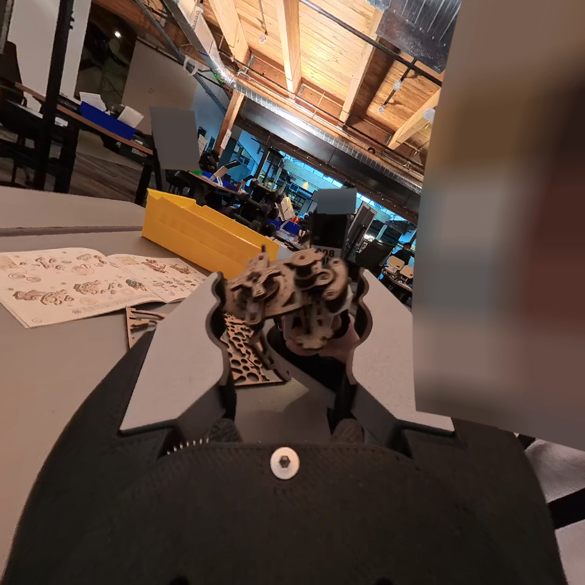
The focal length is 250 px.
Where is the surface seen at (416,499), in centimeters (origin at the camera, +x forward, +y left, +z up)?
(4.5, -2.3, -3.8)

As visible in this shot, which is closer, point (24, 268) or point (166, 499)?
point (166, 499)

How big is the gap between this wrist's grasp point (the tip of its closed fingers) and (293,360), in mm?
254

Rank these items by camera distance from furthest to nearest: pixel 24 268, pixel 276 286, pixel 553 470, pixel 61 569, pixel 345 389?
1. pixel 24 268
2. pixel 553 470
3. pixel 276 286
4. pixel 345 389
5. pixel 61 569

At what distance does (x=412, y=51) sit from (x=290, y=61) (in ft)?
9.67

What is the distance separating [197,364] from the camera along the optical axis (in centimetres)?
7.7

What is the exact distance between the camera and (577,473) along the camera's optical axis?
0.21 metres

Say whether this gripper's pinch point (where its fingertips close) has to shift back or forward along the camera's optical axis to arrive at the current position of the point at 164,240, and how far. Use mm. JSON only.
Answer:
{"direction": "forward", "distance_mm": 393}

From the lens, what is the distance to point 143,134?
2.22 m

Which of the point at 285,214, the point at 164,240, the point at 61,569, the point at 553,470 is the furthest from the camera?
the point at 285,214

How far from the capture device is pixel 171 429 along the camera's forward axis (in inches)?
2.40

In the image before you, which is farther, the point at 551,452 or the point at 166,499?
the point at 551,452

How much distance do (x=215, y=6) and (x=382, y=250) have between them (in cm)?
475.9

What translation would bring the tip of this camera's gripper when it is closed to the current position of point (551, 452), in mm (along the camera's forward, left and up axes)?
(73, -239, -162)

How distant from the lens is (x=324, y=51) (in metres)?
4.20

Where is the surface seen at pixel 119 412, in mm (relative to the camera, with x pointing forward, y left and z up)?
(64, 45, -31)

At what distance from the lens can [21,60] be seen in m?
3.45

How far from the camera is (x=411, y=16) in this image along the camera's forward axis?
1.89 metres

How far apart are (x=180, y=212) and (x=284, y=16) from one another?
14.773ft

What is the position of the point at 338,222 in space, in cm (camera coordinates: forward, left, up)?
(29.2, -5.5, 8.3)

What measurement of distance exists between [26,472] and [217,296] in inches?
6.27

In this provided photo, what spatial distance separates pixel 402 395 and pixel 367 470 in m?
0.02

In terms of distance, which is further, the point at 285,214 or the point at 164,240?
the point at 285,214

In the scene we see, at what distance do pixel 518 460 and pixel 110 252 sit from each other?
0.52 metres

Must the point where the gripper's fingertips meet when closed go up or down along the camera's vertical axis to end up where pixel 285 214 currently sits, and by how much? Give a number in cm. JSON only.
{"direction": "up", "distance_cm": 72.5}

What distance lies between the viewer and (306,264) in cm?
13.0

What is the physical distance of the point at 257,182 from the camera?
1.19 metres
